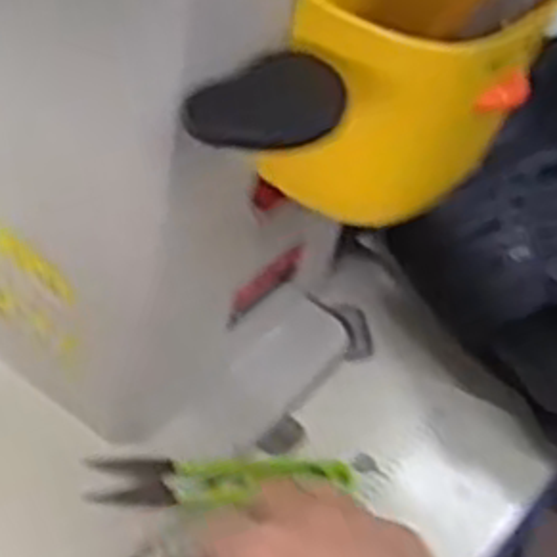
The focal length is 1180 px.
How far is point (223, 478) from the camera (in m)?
0.536
